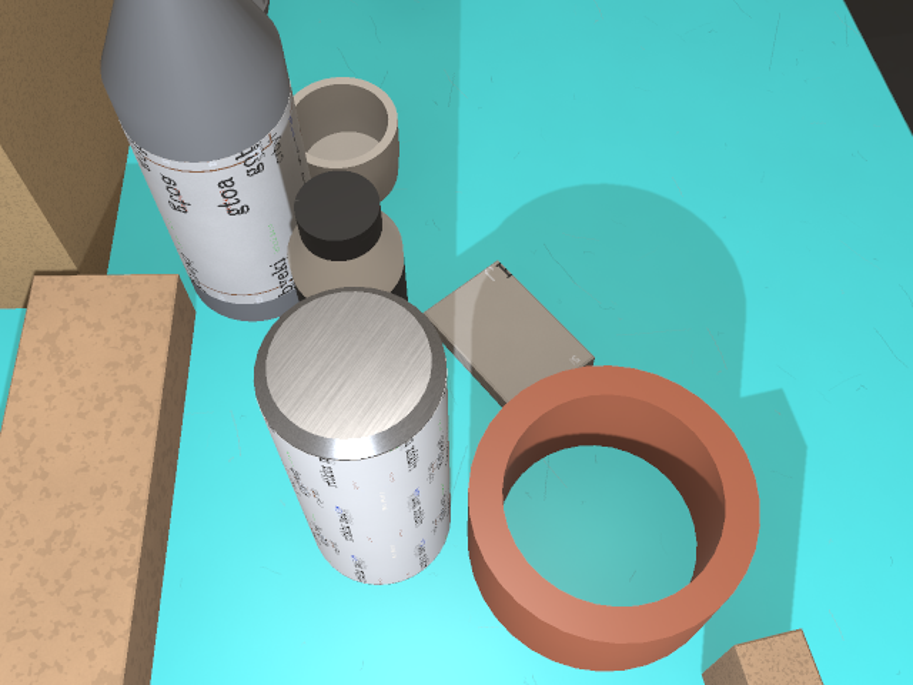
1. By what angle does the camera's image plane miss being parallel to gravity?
62°
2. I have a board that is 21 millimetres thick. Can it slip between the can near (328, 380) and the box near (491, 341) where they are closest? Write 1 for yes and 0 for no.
1
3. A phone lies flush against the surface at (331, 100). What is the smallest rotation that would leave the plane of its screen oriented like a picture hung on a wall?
1°
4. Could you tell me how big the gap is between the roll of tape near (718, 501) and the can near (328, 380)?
7 millimetres
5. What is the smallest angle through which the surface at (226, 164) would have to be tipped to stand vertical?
0°
